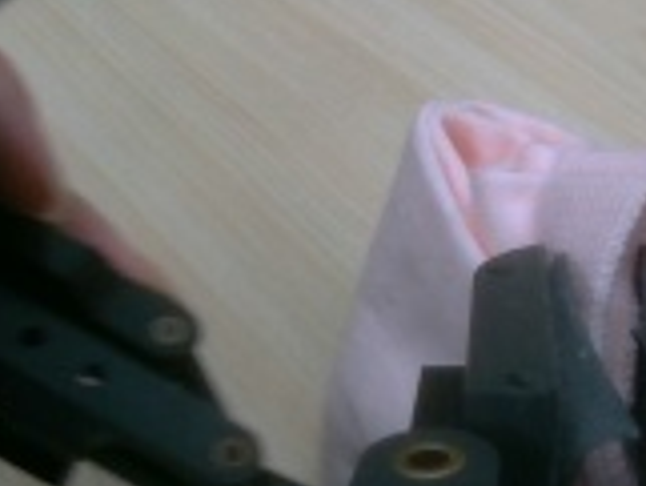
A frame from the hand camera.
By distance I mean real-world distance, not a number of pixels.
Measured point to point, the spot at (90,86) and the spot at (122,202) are 2 in apart.
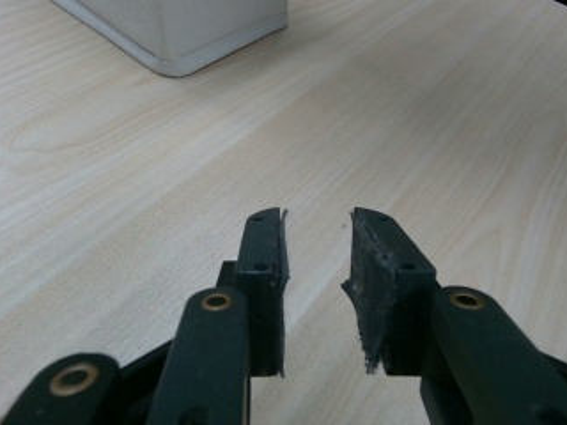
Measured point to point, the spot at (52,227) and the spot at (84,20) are 6 in apart.
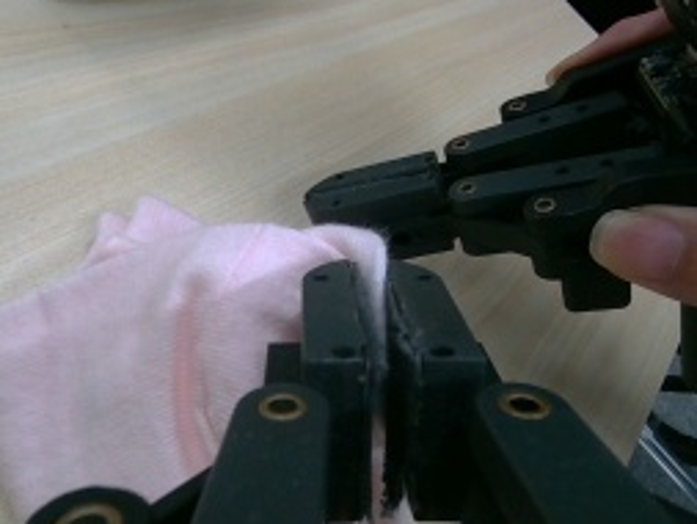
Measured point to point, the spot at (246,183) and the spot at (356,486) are 5 in apart.
